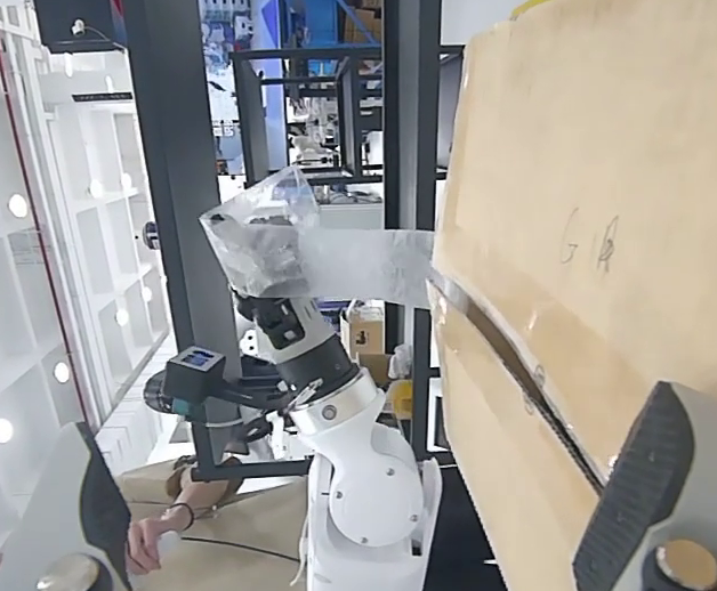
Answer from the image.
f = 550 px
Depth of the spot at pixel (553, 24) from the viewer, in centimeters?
Roughly 17.8 centimeters from the viewpoint.
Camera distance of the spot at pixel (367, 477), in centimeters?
41.4 centimeters from the camera.
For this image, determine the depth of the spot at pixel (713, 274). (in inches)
4.0 inches from the camera.
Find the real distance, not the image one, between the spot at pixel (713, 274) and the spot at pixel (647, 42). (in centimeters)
Close to 5.9 centimeters.
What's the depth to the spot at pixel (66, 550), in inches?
Depth: 3.2 inches.
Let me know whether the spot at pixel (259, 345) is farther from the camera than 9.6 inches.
yes
